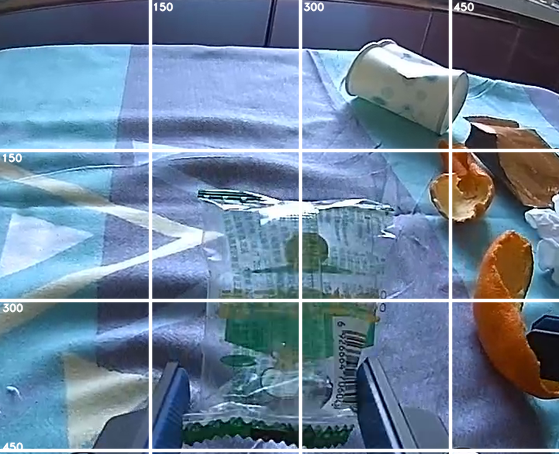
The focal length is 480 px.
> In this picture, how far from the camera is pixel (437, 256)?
Around 0.24 metres.
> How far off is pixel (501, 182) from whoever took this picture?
I'd say 0.32 metres.
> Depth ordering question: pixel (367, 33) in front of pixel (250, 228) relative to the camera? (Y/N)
N
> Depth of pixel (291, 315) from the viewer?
0.12 metres from the camera.
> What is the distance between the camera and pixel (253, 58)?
The depth is 0.40 metres.
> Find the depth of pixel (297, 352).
The camera is 0.12 metres from pixel (297, 352).
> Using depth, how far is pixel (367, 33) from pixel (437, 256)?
roughly 0.61 metres
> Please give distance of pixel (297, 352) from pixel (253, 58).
Around 0.34 metres.
